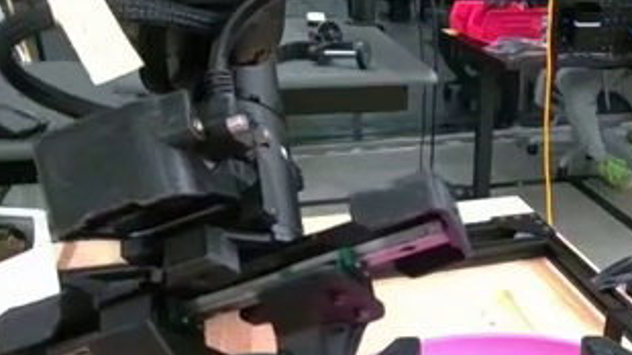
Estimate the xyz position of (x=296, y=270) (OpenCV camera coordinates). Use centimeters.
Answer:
(-0.6, 3.4, 24.3)

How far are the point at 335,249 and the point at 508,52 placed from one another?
2433mm

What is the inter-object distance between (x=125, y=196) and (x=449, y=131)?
11.675ft

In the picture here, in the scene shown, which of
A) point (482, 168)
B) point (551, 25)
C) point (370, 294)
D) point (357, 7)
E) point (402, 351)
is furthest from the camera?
point (482, 168)

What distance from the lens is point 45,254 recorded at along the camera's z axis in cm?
53.8

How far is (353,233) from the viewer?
0.783 ft

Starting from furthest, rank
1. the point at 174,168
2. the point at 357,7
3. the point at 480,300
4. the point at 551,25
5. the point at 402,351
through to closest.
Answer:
the point at 551,25
the point at 357,7
the point at 480,300
the point at 174,168
the point at 402,351

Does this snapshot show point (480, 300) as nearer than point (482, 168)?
Yes

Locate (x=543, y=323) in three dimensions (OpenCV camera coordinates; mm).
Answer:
(223, 143, 620)

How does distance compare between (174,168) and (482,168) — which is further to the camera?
(482,168)

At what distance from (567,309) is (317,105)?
51.8 centimetres

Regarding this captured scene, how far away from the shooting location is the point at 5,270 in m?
0.495

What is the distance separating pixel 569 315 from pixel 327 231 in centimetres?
47.0

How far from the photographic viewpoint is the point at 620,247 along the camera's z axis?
2.644 m

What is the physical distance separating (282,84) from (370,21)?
20.96 inches

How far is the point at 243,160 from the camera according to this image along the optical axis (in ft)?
0.781

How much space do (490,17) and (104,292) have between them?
108.16 inches

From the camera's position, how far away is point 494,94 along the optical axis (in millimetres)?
2701

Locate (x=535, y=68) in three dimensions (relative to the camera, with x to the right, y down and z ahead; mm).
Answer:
(817, -411, 2427)

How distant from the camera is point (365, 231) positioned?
23.5cm

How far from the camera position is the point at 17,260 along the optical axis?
50.3 centimetres

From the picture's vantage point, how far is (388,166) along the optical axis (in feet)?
11.475

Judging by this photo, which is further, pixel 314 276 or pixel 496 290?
pixel 496 290
